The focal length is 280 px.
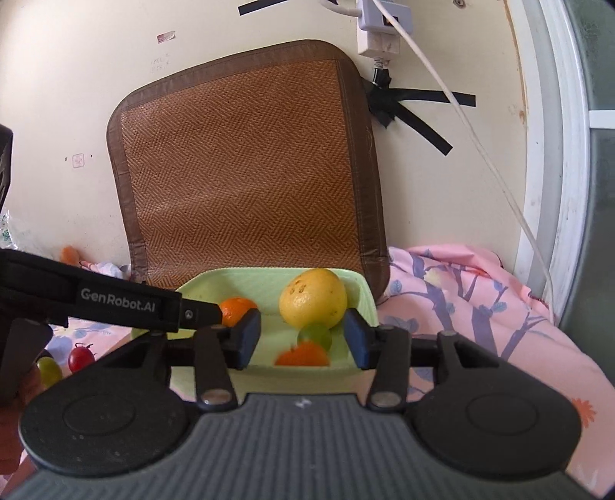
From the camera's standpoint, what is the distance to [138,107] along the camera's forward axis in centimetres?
33.9

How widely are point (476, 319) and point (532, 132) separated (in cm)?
31.1

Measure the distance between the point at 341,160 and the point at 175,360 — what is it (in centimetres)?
30.6

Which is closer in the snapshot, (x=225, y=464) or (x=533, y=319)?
(x=225, y=464)

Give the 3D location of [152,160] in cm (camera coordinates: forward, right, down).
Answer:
(36.3, -21.3, -12.3)

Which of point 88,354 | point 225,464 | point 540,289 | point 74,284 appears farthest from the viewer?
point 540,289

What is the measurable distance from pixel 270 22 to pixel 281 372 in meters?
0.413

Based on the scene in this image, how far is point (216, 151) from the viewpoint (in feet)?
1.157

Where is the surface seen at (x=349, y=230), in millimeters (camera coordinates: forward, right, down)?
(359, 63, -20)

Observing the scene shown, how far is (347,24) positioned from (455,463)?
0.435 m

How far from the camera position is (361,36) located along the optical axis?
28.4 centimetres

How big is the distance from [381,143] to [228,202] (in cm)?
21.4

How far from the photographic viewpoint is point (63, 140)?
371mm

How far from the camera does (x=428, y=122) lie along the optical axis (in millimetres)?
337

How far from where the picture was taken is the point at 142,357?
72 millimetres

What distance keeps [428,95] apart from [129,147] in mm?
435

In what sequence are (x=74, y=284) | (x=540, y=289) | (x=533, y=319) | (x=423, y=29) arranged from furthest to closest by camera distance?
(x=540, y=289) > (x=423, y=29) > (x=533, y=319) > (x=74, y=284)

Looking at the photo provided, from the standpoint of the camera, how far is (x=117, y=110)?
1.132 feet

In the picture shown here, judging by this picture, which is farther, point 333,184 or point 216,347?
point 333,184

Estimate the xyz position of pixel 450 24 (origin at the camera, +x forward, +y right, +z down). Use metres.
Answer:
(0.285, 0.224, -0.329)

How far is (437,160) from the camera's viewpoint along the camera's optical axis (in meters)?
0.351

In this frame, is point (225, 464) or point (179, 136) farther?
point (179, 136)

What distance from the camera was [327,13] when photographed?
299 millimetres
